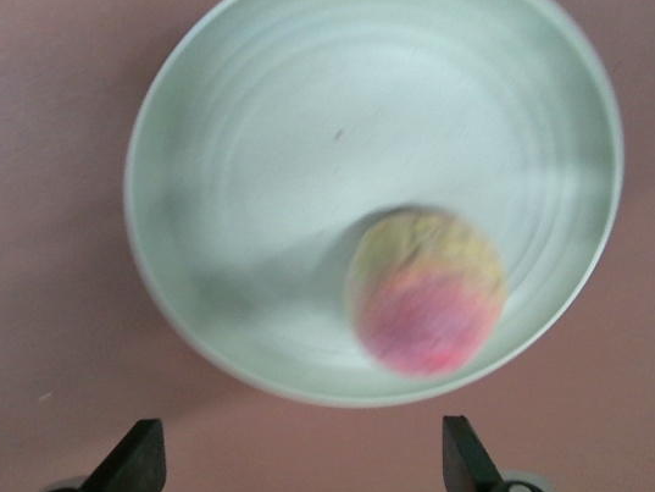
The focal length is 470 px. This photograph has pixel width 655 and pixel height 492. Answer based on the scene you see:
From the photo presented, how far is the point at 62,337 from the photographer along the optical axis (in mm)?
281

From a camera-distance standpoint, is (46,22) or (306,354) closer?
(46,22)

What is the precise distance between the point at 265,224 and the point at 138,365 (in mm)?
131

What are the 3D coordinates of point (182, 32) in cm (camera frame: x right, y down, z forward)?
(-6.3, -9.2, 20.5)

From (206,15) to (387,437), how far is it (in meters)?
0.280

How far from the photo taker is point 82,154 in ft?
0.750

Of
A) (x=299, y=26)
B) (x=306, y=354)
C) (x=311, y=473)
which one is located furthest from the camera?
(x=311, y=473)

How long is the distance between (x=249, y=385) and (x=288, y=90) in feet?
0.607

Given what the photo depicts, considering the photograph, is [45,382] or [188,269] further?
[45,382]

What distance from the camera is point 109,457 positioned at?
4.84 inches

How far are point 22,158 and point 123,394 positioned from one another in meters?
0.158

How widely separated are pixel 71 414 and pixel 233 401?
0.358 feet

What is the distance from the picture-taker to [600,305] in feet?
0.902

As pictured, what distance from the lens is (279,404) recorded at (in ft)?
1.017

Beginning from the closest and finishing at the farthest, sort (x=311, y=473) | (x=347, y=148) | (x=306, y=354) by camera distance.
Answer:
(x=347, y=148)
(x=306, y=354)
(x=311, y=473)

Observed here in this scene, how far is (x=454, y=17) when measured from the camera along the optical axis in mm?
196

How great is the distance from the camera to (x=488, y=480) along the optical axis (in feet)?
0.367

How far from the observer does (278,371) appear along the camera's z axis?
0.268 meters

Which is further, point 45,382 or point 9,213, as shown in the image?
point 45,382

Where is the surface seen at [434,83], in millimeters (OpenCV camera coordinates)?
(48, -73, 211)

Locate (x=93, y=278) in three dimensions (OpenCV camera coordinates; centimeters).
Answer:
(-13.0, 1.8, 26.2)

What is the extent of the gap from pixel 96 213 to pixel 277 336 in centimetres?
11.5

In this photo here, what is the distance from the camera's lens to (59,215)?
244 millimetres
